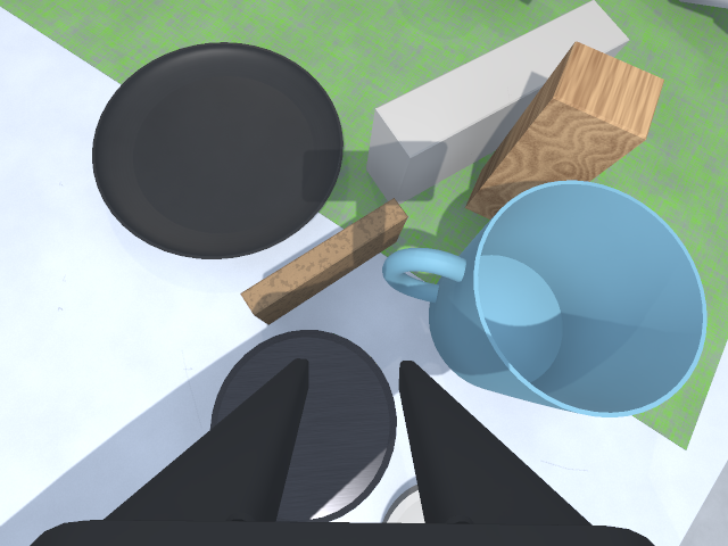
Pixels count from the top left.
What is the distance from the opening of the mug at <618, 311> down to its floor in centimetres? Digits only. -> 8.4
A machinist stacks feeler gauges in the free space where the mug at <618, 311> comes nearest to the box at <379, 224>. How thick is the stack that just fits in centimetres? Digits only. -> 1.4
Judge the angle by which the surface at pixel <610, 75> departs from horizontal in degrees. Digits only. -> 0
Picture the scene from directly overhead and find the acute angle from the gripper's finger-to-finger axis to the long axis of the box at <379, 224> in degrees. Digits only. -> 36
